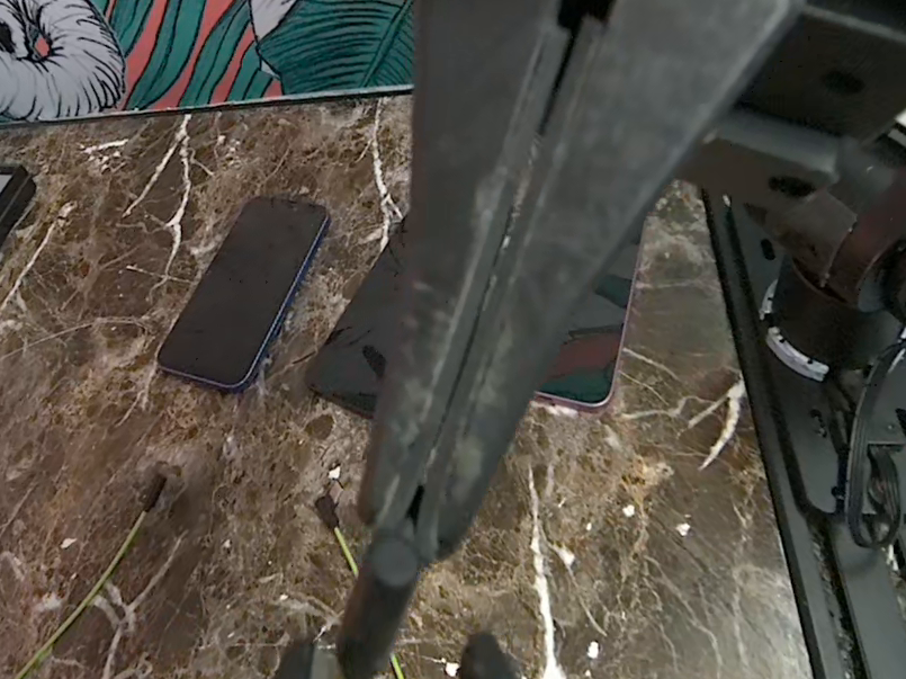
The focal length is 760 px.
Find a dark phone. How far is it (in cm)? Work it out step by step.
Location: (231, 319)
Endpoints: (198, 380), (289, 199)
Size in pixels = √((289 - 198)² + (380 - 199)²) = 203 px
Real size ≈ 14.6 cm
Distance = focal length × real size / size in pixels = 760 × 14.6 / 203 = 54.7 cm
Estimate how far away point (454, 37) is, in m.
0.091
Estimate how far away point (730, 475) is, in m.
0.392
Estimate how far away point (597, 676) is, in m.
0.346
